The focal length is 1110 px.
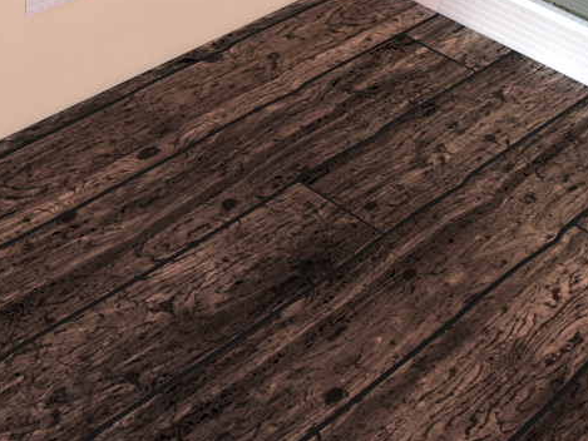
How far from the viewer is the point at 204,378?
1.76 meters

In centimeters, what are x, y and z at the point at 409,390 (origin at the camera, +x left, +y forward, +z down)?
(-18, 180, 27)

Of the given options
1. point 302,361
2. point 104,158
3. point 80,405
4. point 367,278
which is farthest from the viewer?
point 104,158

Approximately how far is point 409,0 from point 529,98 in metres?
0.44

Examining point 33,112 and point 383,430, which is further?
point 33,112

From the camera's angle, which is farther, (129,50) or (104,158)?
(129,50)

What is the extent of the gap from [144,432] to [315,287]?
428 millimetres

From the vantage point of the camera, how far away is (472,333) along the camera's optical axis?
1.91 metres

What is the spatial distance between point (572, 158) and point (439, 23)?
53cm

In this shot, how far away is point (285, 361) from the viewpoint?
5.94 ft

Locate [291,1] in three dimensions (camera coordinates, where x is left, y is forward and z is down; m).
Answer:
(0.01, 2.64, -0.52)

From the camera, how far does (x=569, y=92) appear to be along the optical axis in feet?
8.21

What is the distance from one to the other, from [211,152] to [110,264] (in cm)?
38

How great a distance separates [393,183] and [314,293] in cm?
36

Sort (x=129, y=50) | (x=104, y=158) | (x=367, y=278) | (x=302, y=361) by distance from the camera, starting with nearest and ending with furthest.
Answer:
(x=302, y=361)
(x=367, y=278)
(x=104, y=158)
(x=129, y=50)

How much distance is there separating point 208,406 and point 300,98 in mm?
848

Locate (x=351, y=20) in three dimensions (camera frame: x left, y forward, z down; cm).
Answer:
(-13, 262, -47)

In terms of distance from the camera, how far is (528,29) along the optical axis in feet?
8.37

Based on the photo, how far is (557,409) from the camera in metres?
1.82

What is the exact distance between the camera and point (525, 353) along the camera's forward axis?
190 cm

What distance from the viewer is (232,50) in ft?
8.08

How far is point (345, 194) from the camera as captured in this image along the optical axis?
214cm

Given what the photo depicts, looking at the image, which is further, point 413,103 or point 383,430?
point 413,103
